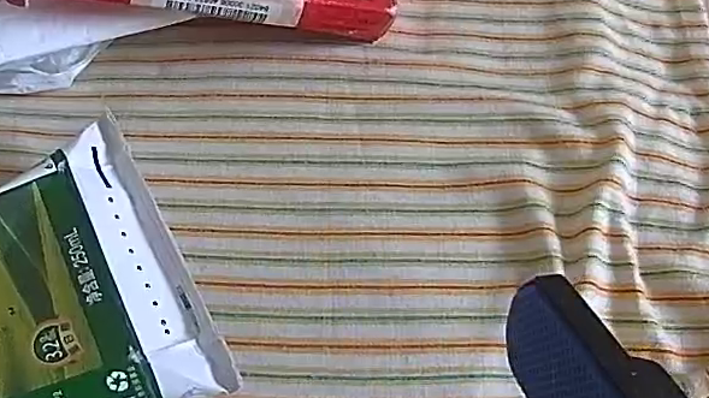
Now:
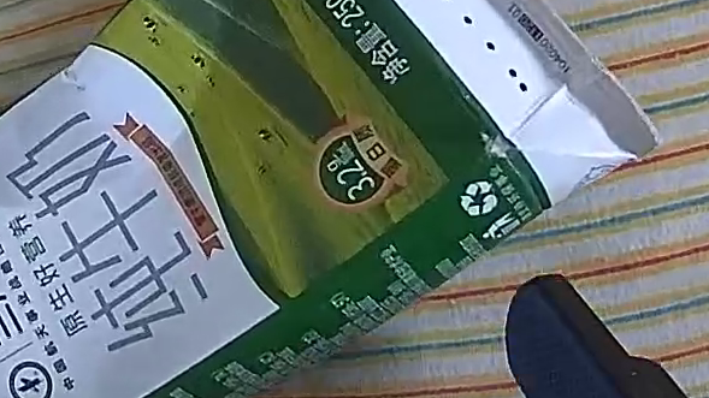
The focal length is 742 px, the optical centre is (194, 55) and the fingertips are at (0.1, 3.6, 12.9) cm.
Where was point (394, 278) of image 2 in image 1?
out of view
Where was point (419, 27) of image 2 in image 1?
[116, 280]
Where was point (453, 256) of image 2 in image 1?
out of view
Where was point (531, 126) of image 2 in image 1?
[163, 353]
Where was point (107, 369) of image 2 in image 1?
out of view
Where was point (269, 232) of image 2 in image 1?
out of view
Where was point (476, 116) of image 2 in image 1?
[130, 337]
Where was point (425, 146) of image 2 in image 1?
[96, 343]
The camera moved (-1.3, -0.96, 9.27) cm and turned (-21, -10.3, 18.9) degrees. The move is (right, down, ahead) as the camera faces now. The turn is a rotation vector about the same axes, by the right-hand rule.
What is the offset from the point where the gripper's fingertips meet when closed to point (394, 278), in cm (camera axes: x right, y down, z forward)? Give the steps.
In image 1: out of view, so can't triangulate
Depth ≈ 11.4 cm
Right of the camera ≈ 3.3 cm
Down from the camera ≈ 3.6 cm
From the fingertips = (right, down, depth) − fingertips = (3.3, 3.6, 11.4) − (0.1, 3.6, 12.9) = (3.2, 0.0, -1.5) cm
Between the fingers? maybe
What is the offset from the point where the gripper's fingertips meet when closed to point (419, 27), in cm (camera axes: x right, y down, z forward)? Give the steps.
In image 1: (116, 280)
Lens distortion: small
Corrected for the turn = (116, 280) rotated by (21, 10.3, -18.9) degrees = (280, -3)
Disparity in x = 280 − 419 = -139 px
Pixels from centre = 280 − 194 = 86 px
Depth = (focal length × move right − pixels from centre × move ahead) / disparity = (742 × (-1.3) − 86 × 9.27) / (-139) = (-964.6 − 797.22) / (-139) = -1761.82 / (-139) = 12.7 cm
Right of the camera ≈ 4.0 cm
Down from the camera ≈ -0.5 cm
From the fingertips = (right, down, depth) − fingertips = (4.0, -0.5, 12.7) − (0.1, 3.6, 12.9) = (3.9, -4.1, -0.2) cm
Between the fingers? no
